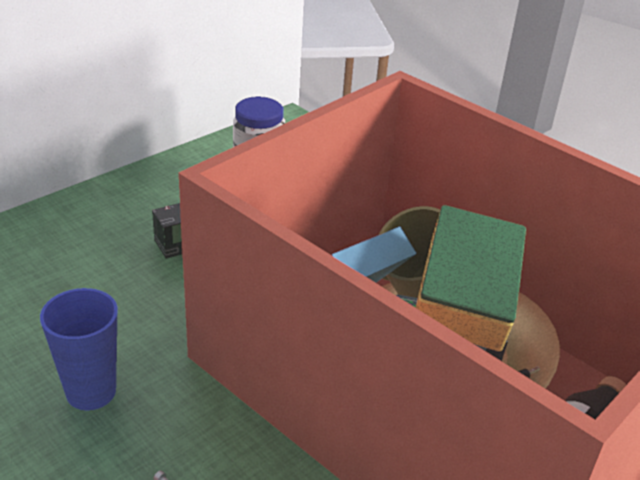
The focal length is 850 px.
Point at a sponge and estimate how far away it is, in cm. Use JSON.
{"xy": [473, 276], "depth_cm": 66.7}
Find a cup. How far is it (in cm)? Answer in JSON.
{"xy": [83, 354], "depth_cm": 73.4}
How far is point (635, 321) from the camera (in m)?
0.81
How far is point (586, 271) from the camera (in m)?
0.82
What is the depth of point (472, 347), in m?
0.57
